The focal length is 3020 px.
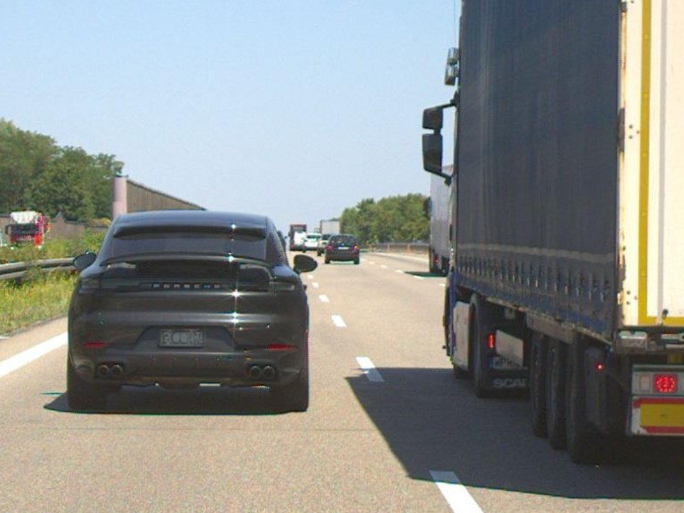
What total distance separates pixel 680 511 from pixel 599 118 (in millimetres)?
3826

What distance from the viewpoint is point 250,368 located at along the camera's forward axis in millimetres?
22328

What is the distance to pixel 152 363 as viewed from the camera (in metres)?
22.4

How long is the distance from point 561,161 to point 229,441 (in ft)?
9.90

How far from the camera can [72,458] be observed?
19.3 m

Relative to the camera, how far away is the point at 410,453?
790 inches

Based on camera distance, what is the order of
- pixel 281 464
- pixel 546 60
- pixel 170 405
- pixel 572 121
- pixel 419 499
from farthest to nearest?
pixel 170 405
pixel 546 60
pixel 572 121
pixel 281 464
pixel 419 499

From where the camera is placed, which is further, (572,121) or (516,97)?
(516,97)

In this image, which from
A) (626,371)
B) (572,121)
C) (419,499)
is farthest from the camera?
(572,121)

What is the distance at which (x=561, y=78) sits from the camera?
21062mm

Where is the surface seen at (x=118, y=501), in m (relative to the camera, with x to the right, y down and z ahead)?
(-1.20, 1.31, 16.24)

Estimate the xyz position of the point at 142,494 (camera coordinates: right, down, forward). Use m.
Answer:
(-1.10, 1.31, 16.69)

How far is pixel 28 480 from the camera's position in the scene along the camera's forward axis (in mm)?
17559

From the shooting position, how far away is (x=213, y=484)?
1735cm

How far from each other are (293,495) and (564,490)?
1627 millimetres

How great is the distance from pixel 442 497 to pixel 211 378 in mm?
6024

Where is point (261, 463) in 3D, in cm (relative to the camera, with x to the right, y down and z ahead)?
(-51, 130, 1909)

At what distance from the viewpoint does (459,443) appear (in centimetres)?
2101

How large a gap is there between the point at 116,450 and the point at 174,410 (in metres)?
4.68

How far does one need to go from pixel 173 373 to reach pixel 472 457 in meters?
3.44

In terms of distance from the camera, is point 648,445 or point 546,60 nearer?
point 648,445

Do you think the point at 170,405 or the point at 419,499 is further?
the point at 170,405

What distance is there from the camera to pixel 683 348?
1532 cm
